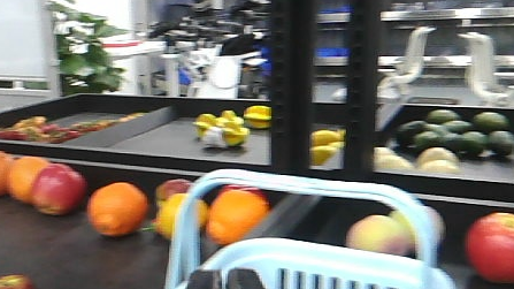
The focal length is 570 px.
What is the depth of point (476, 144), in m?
1.32
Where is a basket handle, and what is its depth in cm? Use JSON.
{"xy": [185, 243], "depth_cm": 42.7}
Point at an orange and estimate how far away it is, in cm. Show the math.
Position in the image: (119, 204)
Edges: (87, 209), (147, 209)
Span in pixels = 147 - 87 = 60 px
Actual span ≈ 9.8 cm
Distance = focal length · actual span / span in pixels = 570 · 9.8 / 60 = 93.1 cm
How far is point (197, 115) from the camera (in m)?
1.96
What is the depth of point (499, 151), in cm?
131.9
